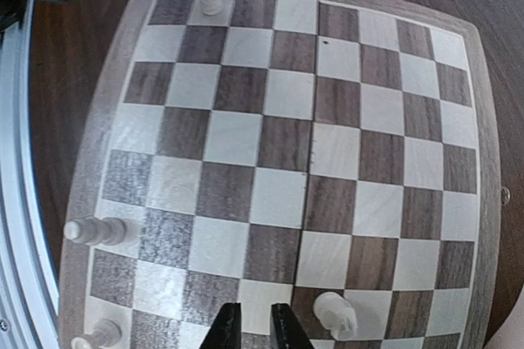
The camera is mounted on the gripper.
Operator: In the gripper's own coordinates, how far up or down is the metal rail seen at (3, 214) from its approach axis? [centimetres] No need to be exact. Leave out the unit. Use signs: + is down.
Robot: 3
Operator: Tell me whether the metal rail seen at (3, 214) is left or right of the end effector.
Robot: left
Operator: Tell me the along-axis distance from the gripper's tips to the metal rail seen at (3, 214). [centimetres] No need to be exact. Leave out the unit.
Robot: 9
